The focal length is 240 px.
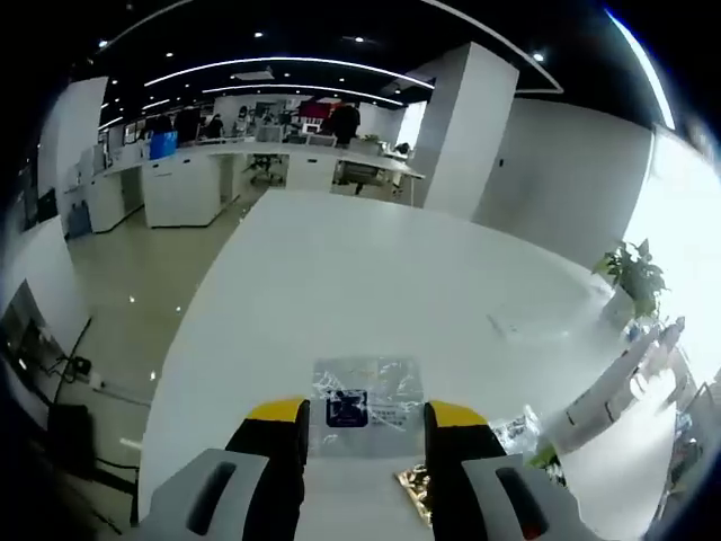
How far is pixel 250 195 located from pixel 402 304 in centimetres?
309.8

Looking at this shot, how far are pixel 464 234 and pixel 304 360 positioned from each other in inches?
25.83

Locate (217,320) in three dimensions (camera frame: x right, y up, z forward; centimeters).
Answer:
(-18.0, -3.1, 24.2)

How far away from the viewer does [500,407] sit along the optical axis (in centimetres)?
23.0

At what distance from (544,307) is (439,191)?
7.146ft

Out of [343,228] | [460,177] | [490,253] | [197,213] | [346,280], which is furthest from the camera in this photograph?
[460,177]

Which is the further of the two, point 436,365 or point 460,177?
point 460,177

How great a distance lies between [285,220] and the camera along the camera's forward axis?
0.499 metres

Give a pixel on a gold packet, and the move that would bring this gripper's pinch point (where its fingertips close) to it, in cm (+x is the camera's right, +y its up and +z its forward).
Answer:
(412, 487), offset (3.9, -11.2, 2.5)

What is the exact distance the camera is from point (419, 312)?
1.112 feet

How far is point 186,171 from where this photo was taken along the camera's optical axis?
1447mm

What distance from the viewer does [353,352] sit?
10.19 inches

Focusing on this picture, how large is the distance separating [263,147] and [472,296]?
2.488 metres

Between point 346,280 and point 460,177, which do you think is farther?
point 460,177

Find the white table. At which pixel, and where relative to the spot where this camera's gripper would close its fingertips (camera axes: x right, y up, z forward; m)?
[339, 271], offset (-0.045, 0.088, 0.255)

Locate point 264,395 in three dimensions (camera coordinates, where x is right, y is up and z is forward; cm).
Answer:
(-9.8, -9.3, 19.2)

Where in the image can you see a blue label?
(361, 404)

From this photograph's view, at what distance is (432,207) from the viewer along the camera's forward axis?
2.413 meters

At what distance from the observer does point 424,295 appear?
37.6 centimetres

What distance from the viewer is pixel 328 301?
31.6 centimetres
